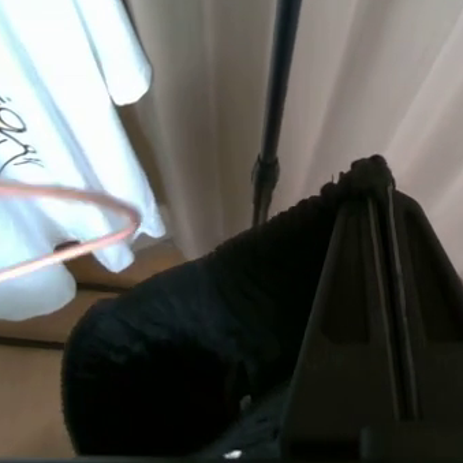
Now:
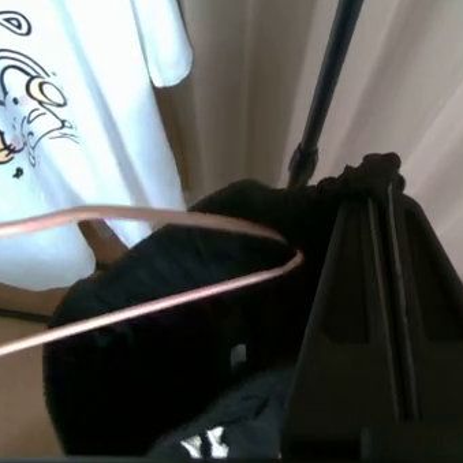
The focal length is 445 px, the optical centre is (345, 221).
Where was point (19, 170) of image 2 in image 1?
out of view
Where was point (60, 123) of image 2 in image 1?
[23, 149]
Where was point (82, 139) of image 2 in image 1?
[47, 163]
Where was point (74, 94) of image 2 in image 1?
[33, 119]
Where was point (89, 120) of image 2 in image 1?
[52, 144]
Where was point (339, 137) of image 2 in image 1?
[312, 144]
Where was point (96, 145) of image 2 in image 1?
[61, 168]
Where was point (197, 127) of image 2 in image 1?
[166, 143]
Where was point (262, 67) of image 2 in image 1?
[228, 79]
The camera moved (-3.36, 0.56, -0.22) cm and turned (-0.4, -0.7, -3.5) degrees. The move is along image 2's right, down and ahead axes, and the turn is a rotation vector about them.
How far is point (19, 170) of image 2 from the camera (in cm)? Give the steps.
Same point in image 1: out of view, so can't triangulate
Depth ≈ 58.0 cm
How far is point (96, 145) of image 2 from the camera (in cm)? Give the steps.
Same point in image 1: (61, 168)
Lens distortion: small
Without the rotation = (61, 168) rotated by (0.4, 0.7, 3.5) degrees = (72, 148)
Parallax in x = 72 - 96 = -24 px
Pixels from centre = 72 - 345 = -273 px
Depth = (focal length · move right - pixels from centre · move ahead) / parallax = (445 · (-3.36) - (-273) · (-0.22)) / (-24) = (-1495.2 - 60.06) / (-24) = -1555.26 / (-24) = 64.8 cm
